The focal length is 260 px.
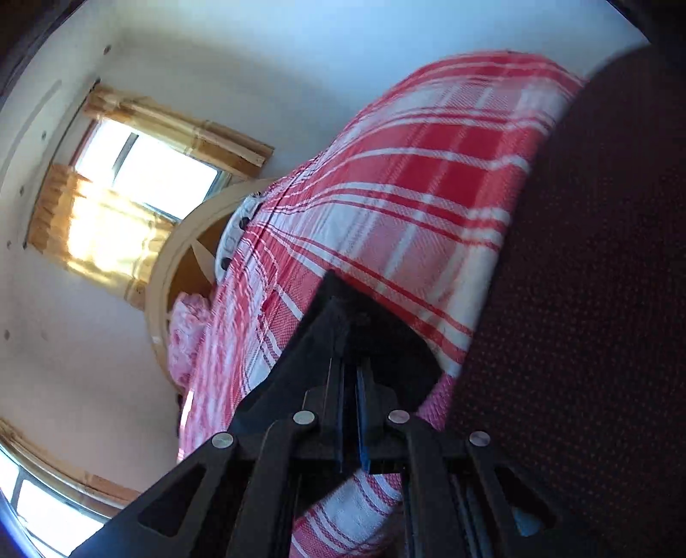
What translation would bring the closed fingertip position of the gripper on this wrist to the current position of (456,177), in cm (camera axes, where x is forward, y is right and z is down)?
(2.9, 7.5, -11.8)

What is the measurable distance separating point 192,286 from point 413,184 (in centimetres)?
195.0

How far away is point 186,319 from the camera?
1.349 meters

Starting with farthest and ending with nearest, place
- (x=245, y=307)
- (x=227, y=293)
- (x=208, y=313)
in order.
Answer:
1. (x=208, y=313)
2. (x=227, y=293)
3. (x=245, y=307)

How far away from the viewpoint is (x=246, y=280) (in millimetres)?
764

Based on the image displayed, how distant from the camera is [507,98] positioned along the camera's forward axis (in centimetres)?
14.4

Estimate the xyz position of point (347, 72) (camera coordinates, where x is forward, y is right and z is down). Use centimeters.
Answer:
(110.3, 1.2, -126.5)

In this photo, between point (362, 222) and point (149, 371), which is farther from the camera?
point (149, 371)

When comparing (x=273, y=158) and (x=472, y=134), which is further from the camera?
(x=273, y=158)

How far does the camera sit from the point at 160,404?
178.7cm

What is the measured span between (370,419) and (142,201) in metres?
2.212

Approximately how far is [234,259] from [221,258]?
0.157 metres

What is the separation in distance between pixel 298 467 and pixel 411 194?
18.3 centimetres

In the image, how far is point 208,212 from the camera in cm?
163.9

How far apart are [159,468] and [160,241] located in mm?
1810

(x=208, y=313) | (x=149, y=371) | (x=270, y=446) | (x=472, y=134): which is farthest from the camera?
(x=149, y=371)

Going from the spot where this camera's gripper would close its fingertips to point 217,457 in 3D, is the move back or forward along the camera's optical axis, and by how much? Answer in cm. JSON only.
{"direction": "back", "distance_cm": 7.3}

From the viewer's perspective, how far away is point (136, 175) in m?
1.396

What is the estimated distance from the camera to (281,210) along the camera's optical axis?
779 millimetres

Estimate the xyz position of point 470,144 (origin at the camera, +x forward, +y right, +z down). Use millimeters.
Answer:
(157, 92, -112)

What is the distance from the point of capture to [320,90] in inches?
53.49

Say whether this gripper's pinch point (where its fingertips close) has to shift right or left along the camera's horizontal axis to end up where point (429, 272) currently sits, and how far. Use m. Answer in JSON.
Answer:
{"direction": "right", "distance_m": 0.050}

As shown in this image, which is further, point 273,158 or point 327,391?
point 273,158

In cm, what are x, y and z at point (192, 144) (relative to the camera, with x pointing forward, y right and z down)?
(143.0, -109.6, -108.0)

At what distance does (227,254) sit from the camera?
146.4 centimetres

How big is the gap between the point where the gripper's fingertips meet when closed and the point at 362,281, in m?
0.075

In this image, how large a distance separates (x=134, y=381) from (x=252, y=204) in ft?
6.041
